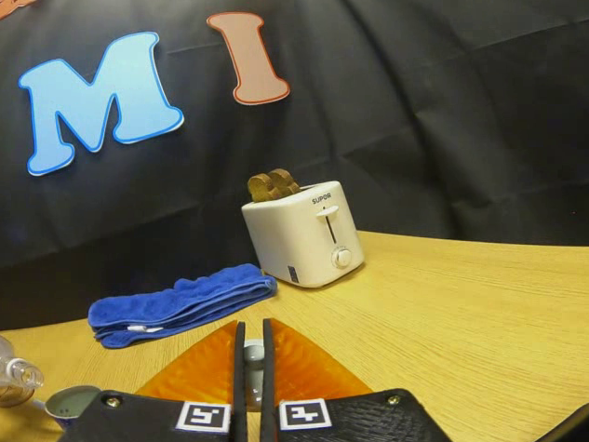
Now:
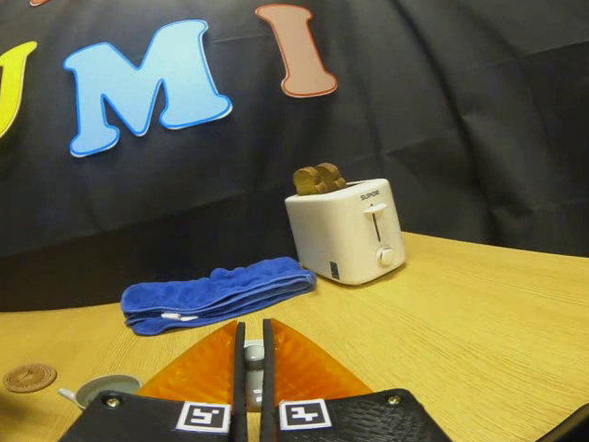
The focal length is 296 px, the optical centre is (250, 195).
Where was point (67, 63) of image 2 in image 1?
[22, 81]
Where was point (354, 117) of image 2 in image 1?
[308, 121]
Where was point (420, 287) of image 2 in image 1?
[379, 287]
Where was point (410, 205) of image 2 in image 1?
[367, 205]
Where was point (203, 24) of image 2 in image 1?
[154, 36]
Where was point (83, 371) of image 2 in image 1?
[58, 384]
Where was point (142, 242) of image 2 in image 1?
[105, 257]
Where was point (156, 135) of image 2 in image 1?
[111, 150]
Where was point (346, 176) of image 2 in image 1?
[300, 180]
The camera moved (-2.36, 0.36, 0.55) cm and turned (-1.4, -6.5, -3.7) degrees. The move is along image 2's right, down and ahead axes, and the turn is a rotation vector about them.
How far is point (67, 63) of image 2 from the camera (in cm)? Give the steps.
In image 1: (22, 81)
Lens distortion: too large to triangulate
Estimated depth ≈ 61.2 cm
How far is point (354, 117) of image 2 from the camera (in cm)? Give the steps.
In image 1: (308, 121)
Lens distortion: too large to triangulate
Estimated depth ≈ 74.1 cm
